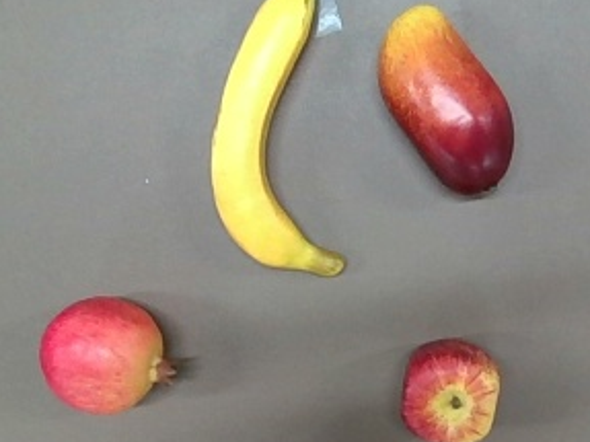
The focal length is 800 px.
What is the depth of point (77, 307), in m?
0.514
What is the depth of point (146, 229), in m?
0.548
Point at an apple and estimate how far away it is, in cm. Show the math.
Location: (453, 377)
Edge pixels: (403, 388), (497, 397)
Apparent span = sqrt((497 - 403)^2 + (397 - 388)^2) = 94 px
Real span: about 6.0 cm
Depth = focal length * real span / apparent span = 800 * 6.0 / 94 = 51.1 cm
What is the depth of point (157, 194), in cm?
54.3
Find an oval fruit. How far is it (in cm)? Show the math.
Location: (438, 93)
Edge pixels: (392, 26), (500, 178)
Apparent span = sqrt((500 - 392)^2 + (178 - 26)^2) = 186 px
Real span: about 11.4 cm
Depth = focal length * real span / apparent span = 800 * 11.4 / 186 = 49.0 cm
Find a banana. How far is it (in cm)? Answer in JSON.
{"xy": [251, 212], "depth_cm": 51.1}
